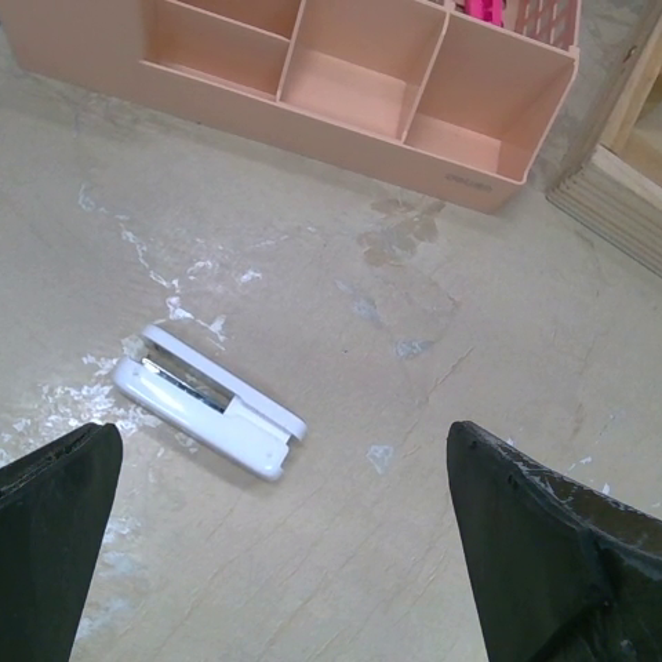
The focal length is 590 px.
Question: Align with the white stapler: left or right?
Answer: Left.

Question: What distance along the pointing axis separates the jaws from the white stapler? Report lengths in cm.
Answer: ~11.1 centimetres.

